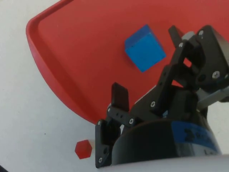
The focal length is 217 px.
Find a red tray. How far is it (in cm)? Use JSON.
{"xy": [82, 54], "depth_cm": 40.8}
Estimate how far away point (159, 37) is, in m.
0.384
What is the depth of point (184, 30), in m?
0.376
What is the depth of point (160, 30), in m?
0.378
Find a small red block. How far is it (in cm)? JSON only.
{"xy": [82, 149], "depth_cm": 50.9}
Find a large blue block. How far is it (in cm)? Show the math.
Position in the image: (144, 48)
Edge pixels: (133, 34), (154, 65)
Size in the image = √((154 − 133)² + (65 − 34)²) = 37 px
Physical size ≈ 6.5 cm
Depth = focal length × physical size ÷ size in the image = 217 × 6.5 ÷ 37 = 38.1 cm
